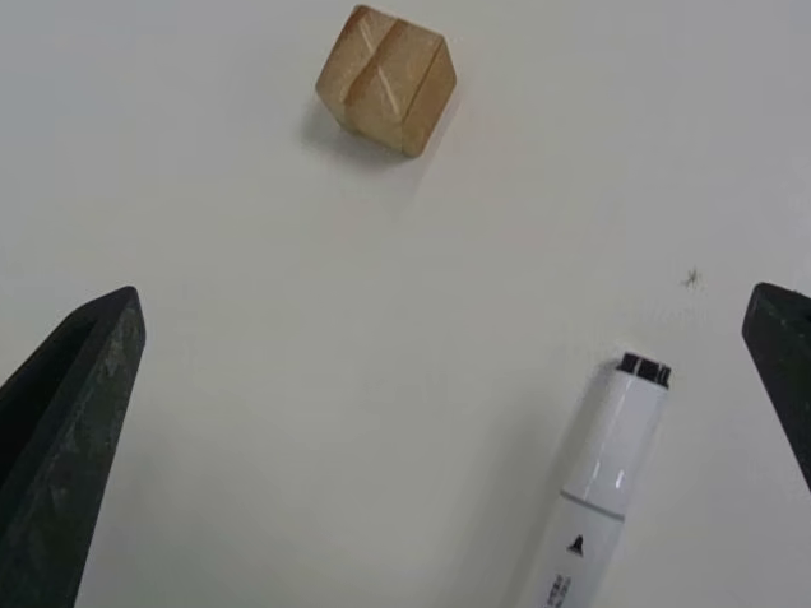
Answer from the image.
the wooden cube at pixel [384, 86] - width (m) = 0.03
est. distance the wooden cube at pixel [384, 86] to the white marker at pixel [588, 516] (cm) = 11
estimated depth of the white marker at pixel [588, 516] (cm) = 19
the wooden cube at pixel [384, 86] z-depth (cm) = 20
